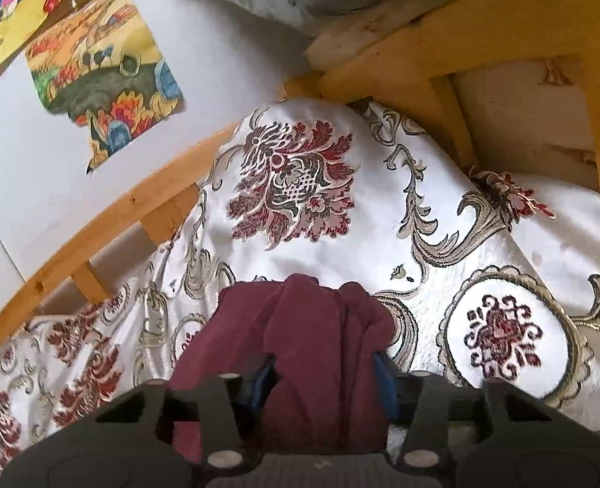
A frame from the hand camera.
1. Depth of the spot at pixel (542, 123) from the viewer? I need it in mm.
~187 mm
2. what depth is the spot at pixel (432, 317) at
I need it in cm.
~16.8 cm
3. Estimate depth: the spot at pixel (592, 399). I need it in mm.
~59 mm
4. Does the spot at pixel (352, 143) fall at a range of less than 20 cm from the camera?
no
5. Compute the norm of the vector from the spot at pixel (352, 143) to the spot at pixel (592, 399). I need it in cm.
~33.1 cm
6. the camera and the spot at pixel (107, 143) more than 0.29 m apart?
yes
